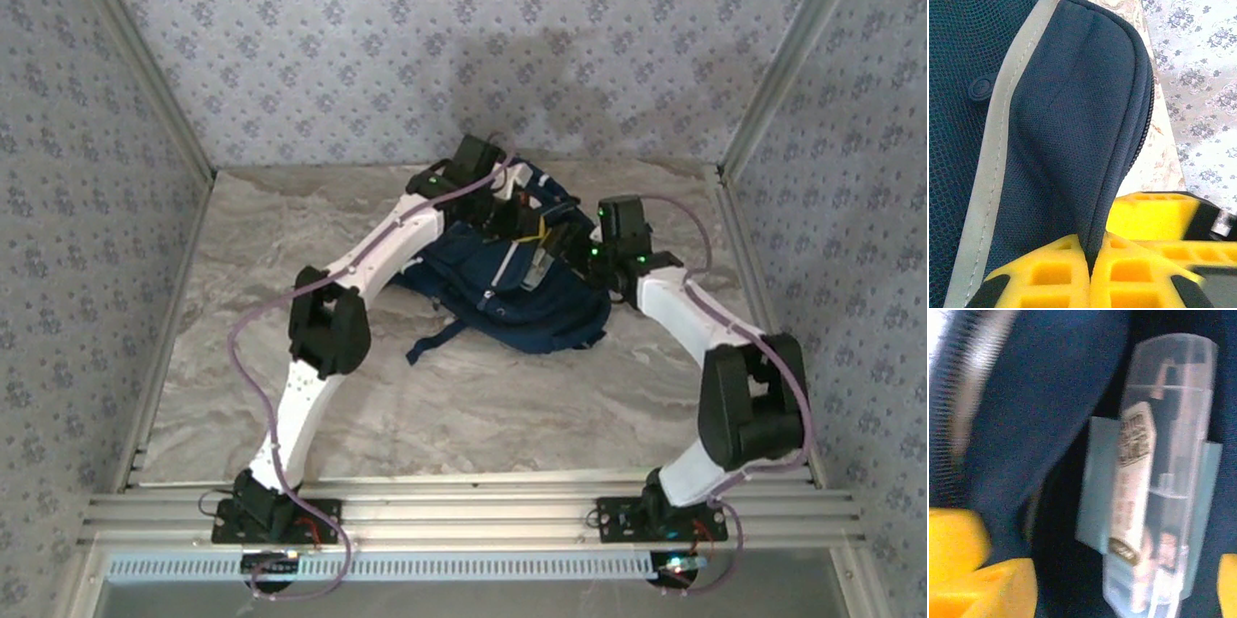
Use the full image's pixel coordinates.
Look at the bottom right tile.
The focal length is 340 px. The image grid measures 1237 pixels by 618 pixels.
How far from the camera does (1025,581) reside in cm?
8.9

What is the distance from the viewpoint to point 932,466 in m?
0.104

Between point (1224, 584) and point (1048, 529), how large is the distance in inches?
6.06

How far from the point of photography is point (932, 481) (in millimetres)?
105

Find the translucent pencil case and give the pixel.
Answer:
(1164,489)

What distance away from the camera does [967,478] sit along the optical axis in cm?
11.2

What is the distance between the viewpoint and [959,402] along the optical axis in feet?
0.332

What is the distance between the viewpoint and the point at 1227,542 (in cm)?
14.0

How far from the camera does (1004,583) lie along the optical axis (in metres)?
0.079

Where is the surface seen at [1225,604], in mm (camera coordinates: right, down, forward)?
(38, 38, 87)

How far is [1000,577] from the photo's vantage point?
0.275ft

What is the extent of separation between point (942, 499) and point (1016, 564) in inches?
1.38

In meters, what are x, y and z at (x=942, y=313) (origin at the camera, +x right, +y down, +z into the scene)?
(-0.197, -0.213, 0.484)
